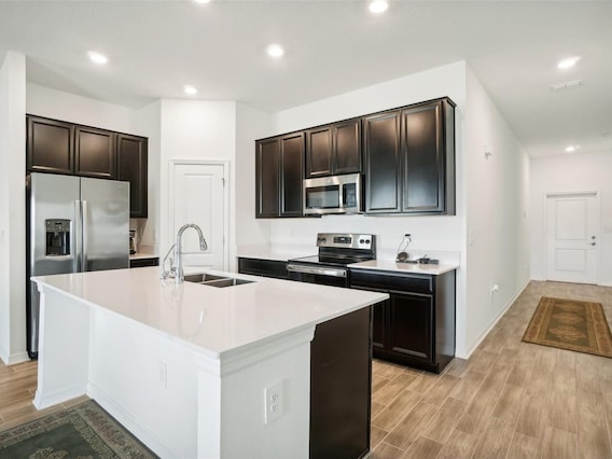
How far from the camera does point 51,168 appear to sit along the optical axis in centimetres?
356

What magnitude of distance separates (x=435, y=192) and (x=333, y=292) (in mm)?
1742

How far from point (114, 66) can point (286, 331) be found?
135 inches

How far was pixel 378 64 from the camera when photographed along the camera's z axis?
339 cm

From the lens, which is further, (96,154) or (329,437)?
(96,154)

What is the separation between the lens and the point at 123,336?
7.15 feet

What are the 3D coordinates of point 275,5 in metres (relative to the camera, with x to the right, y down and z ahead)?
(-0.22, -1.57, 2.48)

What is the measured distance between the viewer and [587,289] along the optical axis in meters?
6.84

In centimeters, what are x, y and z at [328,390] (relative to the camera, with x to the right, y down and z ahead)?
(10, 74, 162)

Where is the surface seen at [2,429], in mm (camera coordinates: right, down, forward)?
(-1872, 1233, 2133)

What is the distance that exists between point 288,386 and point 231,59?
119 inches

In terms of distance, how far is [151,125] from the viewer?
445 cm

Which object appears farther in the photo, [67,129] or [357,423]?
[67,129]

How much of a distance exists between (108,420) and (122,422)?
12 centimetres

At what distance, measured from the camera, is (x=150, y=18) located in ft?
8.52

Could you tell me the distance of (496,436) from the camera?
2.12 metres

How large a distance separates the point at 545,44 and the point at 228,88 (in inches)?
120

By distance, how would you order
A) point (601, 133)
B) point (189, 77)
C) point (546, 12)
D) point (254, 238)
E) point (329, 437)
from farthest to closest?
point (601, 133), point (254, 238), point (189, 77), point (546, 12), point (329, 437)

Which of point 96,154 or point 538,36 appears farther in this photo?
point 96,154

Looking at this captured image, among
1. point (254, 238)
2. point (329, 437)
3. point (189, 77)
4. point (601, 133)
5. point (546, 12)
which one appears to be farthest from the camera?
point (601, 133)

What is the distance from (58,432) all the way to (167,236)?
2.41m

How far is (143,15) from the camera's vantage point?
2557 mm

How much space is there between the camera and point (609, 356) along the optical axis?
342 cm
